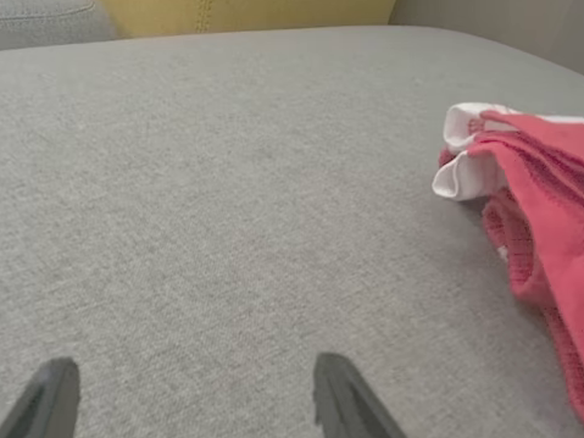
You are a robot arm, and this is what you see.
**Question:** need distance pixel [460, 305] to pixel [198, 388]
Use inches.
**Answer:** roughly 4.0 inches

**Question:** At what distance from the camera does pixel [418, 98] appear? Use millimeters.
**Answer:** roughly 374 millimeters

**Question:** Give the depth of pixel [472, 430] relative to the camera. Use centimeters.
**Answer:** roughly 16.5 centimeters

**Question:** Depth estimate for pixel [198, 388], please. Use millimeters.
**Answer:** roughly 147 millimeters

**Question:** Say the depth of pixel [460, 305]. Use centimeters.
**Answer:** roughly 20.9 centimeters

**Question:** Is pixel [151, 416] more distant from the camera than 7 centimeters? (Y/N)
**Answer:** Y

